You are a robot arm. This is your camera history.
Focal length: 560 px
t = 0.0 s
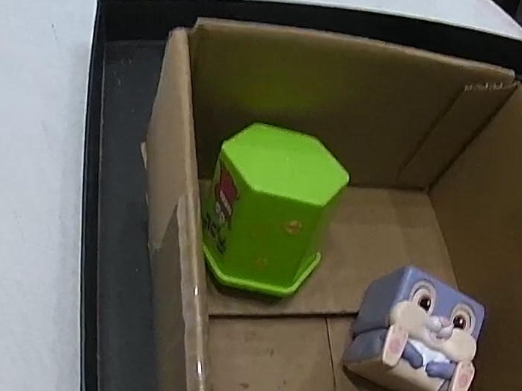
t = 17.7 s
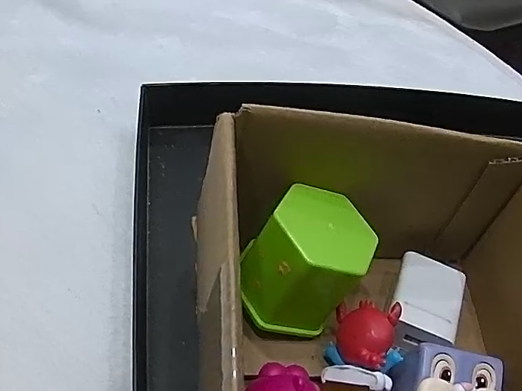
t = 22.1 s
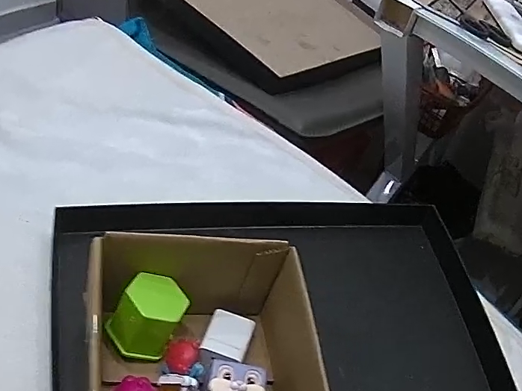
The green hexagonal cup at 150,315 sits 0.424 metres from the camera.
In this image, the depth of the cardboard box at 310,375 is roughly 0.392 metres.
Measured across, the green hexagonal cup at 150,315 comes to 0.049 metres.
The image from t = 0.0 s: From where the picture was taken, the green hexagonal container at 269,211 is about 0.211 metres away.
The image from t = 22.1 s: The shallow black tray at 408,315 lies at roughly 0.542 metres from the camera.
